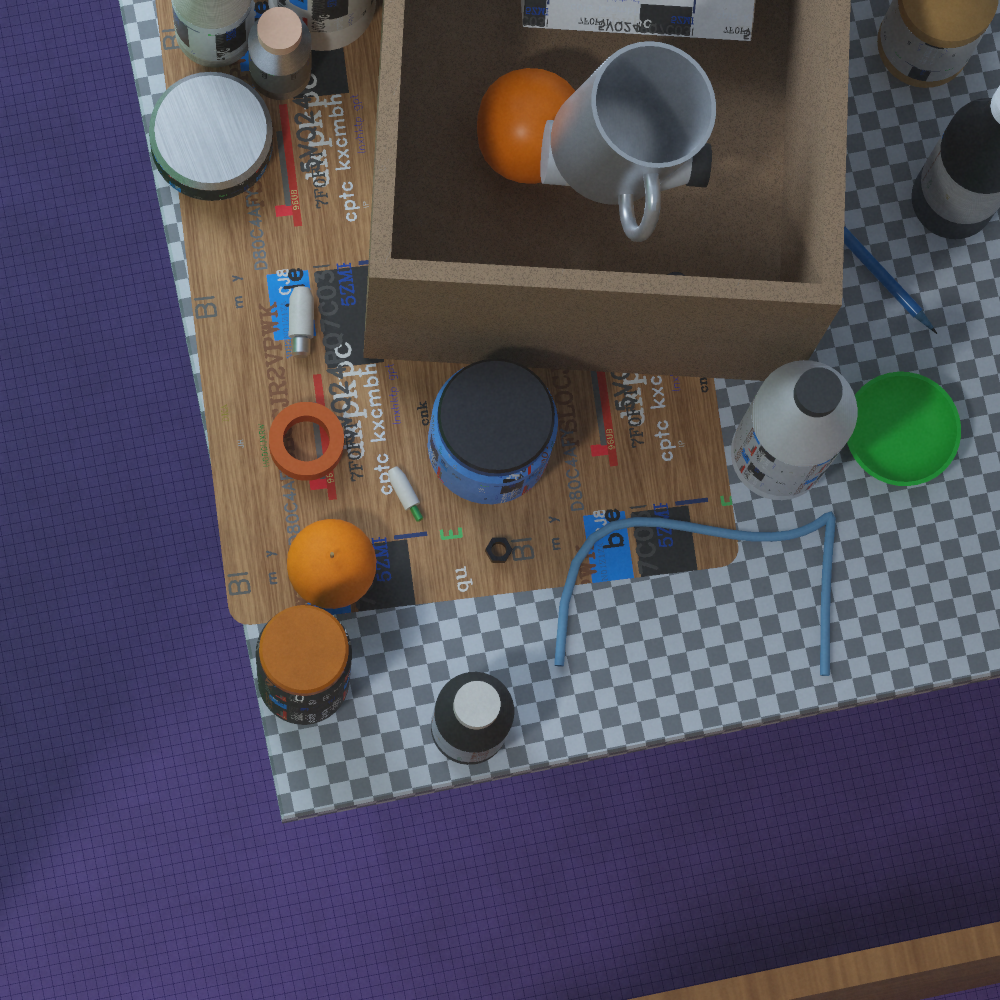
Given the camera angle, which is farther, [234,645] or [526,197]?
[234,645]

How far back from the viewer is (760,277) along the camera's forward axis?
2.472 metres

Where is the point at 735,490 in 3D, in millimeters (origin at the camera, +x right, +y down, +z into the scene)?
(163, -7, 2446)

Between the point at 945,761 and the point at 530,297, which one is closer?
the point at 530,297

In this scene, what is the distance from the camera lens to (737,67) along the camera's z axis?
2.501 m

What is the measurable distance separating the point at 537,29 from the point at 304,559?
16.69 inches

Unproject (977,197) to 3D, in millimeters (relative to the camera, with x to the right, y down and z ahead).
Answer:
(321, -204, 2385)

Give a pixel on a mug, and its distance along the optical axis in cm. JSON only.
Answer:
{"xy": [633, 129], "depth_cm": 236.9}

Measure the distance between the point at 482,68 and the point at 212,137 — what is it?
0.658 ft

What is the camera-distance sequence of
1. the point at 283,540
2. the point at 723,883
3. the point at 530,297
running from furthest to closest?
the point at 723,883
the point at 283,540
the point at 530,297

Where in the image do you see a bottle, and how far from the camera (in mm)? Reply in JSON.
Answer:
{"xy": [280, 54], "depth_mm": 2403}

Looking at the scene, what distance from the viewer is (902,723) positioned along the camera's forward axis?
124.86 inches

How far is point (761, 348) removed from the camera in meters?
2.369

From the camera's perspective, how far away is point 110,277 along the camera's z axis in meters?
3.210

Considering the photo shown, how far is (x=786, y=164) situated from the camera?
8.110 feet

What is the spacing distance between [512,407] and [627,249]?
18.6cm

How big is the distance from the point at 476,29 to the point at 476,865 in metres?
0.908

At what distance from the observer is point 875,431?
2455 mm

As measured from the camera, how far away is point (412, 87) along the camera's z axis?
248.5cm
